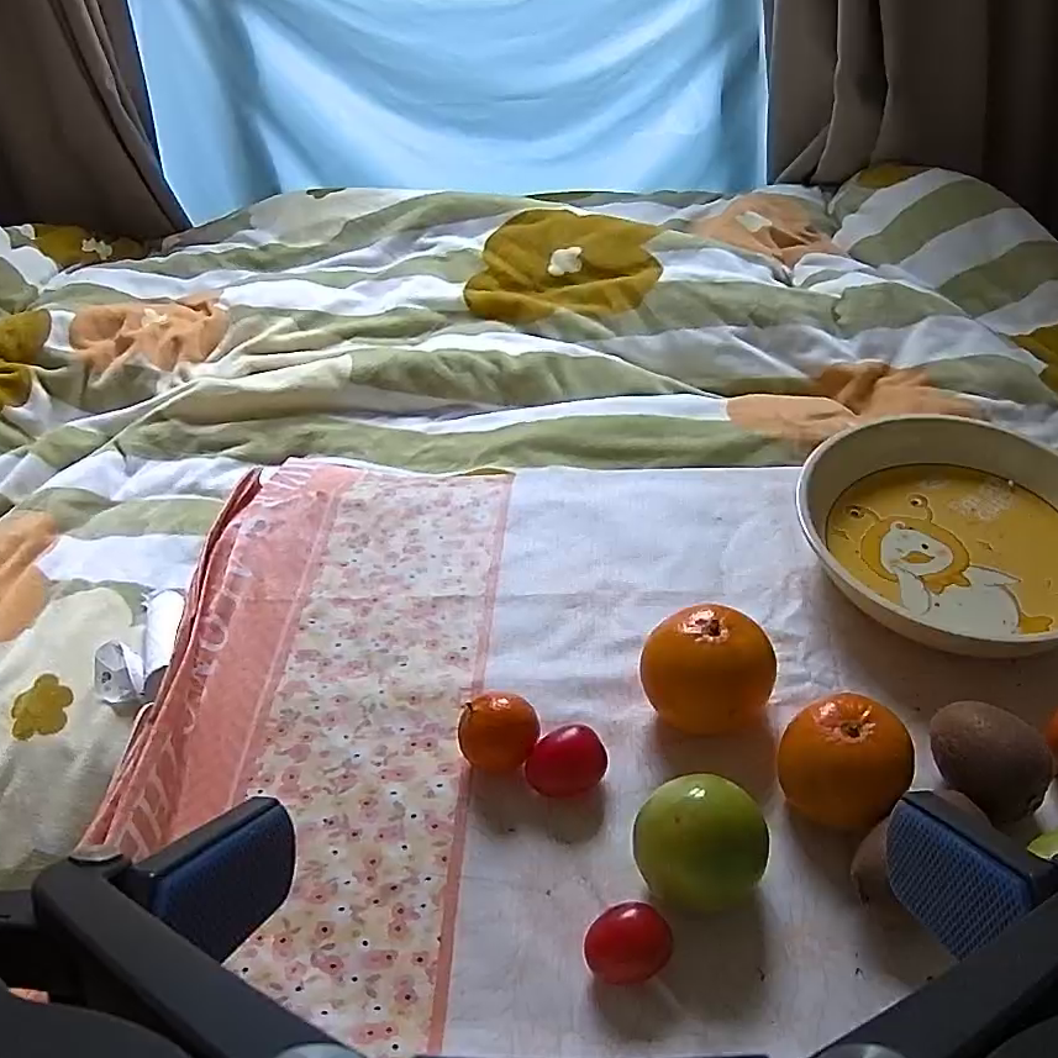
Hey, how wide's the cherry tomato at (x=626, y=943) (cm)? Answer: Just about 3.3 cm.
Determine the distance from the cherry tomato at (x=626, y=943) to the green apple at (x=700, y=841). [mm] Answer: Best guess: 47 mm.
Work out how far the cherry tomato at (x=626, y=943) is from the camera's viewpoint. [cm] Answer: Looks like 32.2 cm.
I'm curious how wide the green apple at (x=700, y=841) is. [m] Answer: Something like 0.053 m.
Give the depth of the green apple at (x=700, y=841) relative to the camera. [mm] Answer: Roughly 332 mm.
